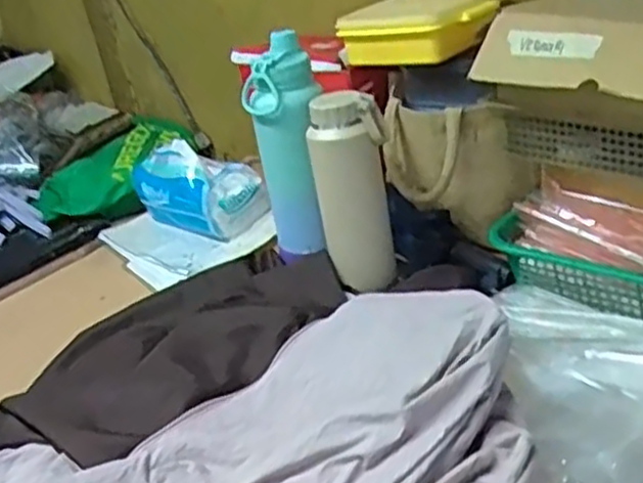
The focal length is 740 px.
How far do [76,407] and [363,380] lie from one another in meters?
0.29

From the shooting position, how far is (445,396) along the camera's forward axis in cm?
57.9

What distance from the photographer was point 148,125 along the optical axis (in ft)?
5.04

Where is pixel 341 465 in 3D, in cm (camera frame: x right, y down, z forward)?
(1.5, 16.7, 55.7)

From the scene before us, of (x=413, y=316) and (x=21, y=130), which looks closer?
(x=413, y=316)

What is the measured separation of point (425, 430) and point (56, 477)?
293 mm

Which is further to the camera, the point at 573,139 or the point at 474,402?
the point at 573,139

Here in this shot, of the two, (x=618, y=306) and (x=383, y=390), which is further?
(x=618, y=306)

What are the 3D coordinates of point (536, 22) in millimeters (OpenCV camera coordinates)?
(195, -199, 670)

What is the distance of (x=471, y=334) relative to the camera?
634mm

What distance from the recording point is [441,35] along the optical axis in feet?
2.72

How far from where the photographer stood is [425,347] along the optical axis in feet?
2.07

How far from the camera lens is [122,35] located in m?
1.74

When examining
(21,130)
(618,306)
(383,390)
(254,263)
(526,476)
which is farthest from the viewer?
(21,130)

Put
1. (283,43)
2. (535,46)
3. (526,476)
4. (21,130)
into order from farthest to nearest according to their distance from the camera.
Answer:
1. (21,130)
2. (283,43)
3. (535,46)
4. (526,476)

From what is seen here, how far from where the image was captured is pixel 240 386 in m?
0.69

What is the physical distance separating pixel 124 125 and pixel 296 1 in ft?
1.50

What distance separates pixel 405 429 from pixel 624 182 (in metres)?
0.33

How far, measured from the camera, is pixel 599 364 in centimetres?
65.8

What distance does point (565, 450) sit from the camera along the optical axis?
58.8cm

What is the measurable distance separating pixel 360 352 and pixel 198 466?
0.17 metres

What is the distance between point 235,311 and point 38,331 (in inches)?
20.17

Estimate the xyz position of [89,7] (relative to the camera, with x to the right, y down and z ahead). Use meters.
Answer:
(-0.539, -0.543, 1.740)
